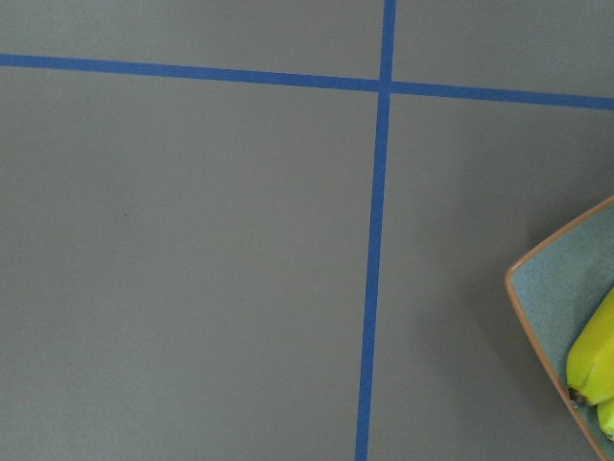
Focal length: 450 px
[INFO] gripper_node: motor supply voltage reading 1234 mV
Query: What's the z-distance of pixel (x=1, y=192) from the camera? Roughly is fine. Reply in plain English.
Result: 37 cm or so.
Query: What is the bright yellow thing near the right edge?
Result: Yellow fruit, likely bananas
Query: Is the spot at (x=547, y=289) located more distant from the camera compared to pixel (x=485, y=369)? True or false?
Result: False.
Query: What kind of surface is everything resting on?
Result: It is a plain grey surface marked with blue lines.
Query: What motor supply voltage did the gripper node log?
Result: The gripper node logged a motor supply voltage of 1234 mV.
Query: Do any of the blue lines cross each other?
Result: Yes, two blue lines cross near the top of the photo.
